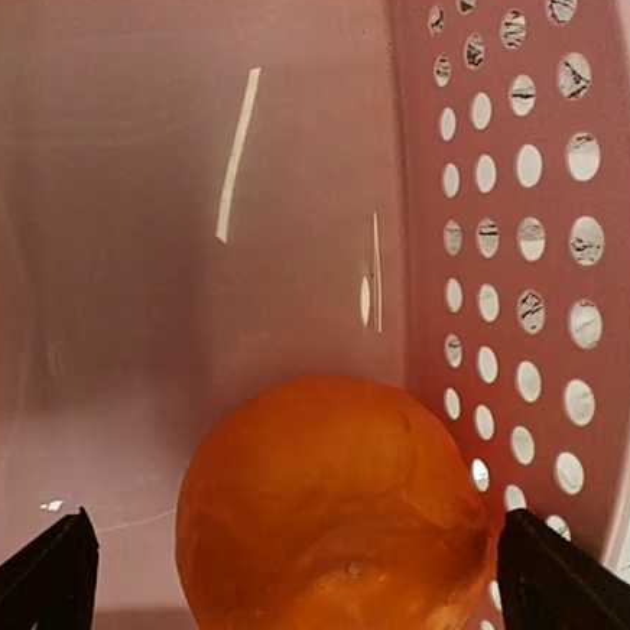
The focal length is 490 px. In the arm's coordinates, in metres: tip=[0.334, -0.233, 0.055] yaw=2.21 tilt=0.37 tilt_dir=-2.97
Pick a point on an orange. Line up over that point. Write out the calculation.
Orange: pixel (331, 515)
Where the gripper would land: (295, 546)
Error right in the image ≈ 0.006 m
Error up in the image ≈ 0.012 m
Image right, in the arm's axes = (cos(yaw), sin(yaw)) = (cos(2.21), sin(2.21)) = (-0.597, 0.803)
Image up, in the arm's axes = (-sin(yaw), cos(yaw)) = (-0.803, -0.597)
Move = error right × image right + error up × image up = 0.006 × (-0.597, 0.803) + 0.012 × (-0.803, -0.597) = (-0.013, -0.002) m
Goal = tip + move = (0.334, -0.233) + (-0.013, -0.002) = (0.321, -0.235) m
Distance to move = √((-0.013)² + (-0.002)²) = 0.013 m
Lined up to begin with (within 0.02 m)? 0.013 < 0.02, so yes
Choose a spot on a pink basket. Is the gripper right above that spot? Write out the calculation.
Pink basket: pixel (213, 168)
Where the gripper would land: (295, 546)
Error right in the image ≈ -0.013 m
Error up in the image ≈ 0.083 m
Image right, in the arm's axes = (cos(yaw), sin(yaw)) = (cos(2.21), sin(2.21)) = (-0.597, 0.803)
Image up, in the arm's axes = (-sin(yaw), cos(yaw)) = (-0.803, -0.597)
Move = error right × image right + error up × image up = -0.013 × (-0.597, 0.803) + 0.083 × (-0.803, -0.597) = (-0.059, -0.060) m
Goal = tip + move = (0.334, -0.233) + (-0.059, -0.060) = (0.275, -0.293) m
Distance to move = √((-0.059)² + (-0.060)²) = 0.084 m
Lined up (within 0.02 m)? 0.084 ≥ 0.02, so no
